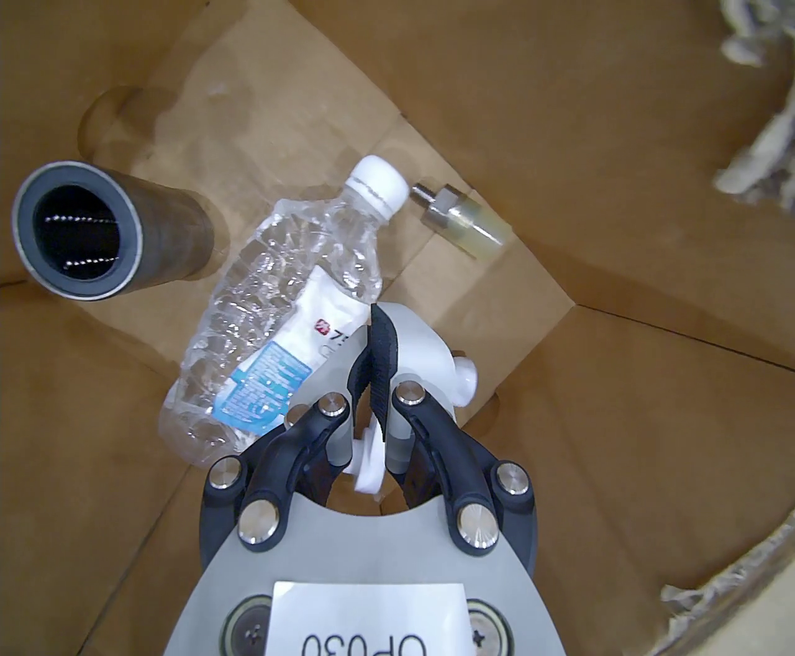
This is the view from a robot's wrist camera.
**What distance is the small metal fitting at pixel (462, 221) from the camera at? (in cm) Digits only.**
16.5

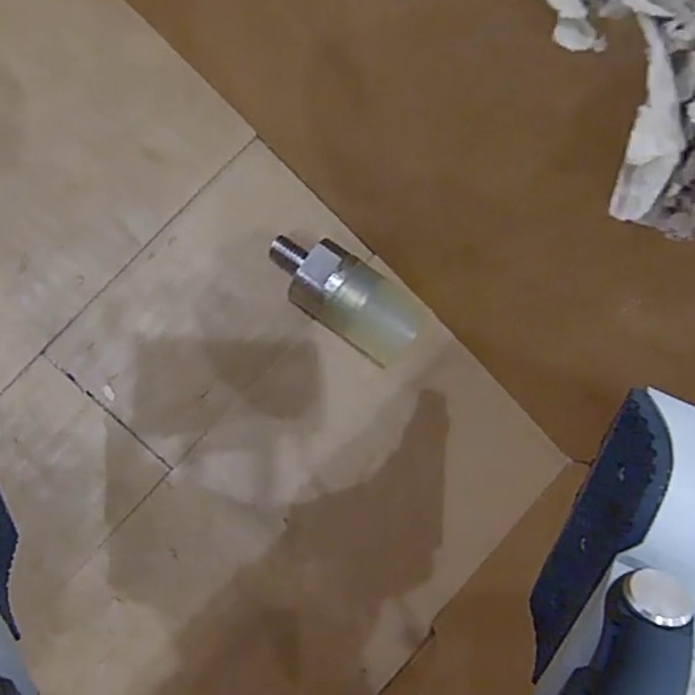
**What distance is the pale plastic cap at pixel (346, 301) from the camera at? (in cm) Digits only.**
21.5

